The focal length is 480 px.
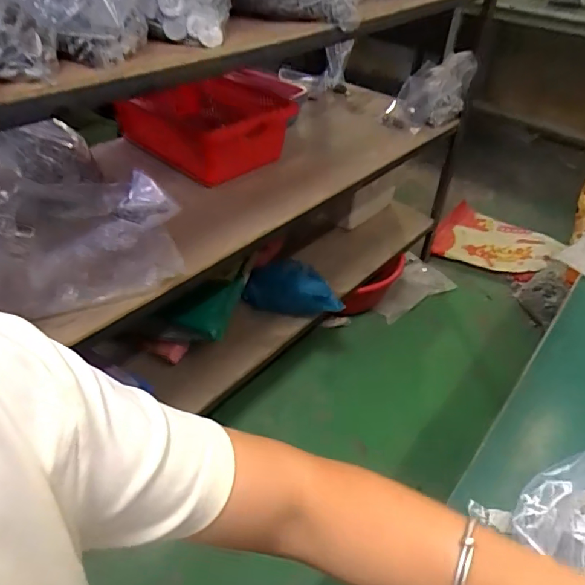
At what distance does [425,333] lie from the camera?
5.308 feet

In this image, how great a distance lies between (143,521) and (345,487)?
132 mm

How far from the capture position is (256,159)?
43.21 inches

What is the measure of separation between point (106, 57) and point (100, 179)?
1.556ft

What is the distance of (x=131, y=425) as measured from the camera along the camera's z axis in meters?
0.261

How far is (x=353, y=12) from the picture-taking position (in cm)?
83.4

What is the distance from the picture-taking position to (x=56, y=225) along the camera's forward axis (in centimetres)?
93.8

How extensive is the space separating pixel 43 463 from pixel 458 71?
1449mm

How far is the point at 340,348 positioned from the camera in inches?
61.49

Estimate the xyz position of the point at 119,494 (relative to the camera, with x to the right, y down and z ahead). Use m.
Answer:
(-0.091, 0.106, 0.250)

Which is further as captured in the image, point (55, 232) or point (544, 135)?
point (544, 135)

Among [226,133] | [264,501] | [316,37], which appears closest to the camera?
[264,501]

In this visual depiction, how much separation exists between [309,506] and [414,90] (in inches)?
55.32

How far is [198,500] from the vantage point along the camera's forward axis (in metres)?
0.280

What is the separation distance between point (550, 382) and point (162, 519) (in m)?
0.586

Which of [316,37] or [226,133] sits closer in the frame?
[316,37]

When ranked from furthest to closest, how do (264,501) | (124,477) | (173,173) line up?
(173,173), (264,501), (124,477)

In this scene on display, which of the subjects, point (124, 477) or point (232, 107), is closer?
point (124, 477)

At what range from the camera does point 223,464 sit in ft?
0.949

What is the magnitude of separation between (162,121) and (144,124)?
0.070 m

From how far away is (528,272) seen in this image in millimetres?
1773

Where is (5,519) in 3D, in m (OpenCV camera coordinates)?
(-0.122, 0.097, 0.203)

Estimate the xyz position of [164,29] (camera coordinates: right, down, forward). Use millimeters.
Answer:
(-188, -386, 700)
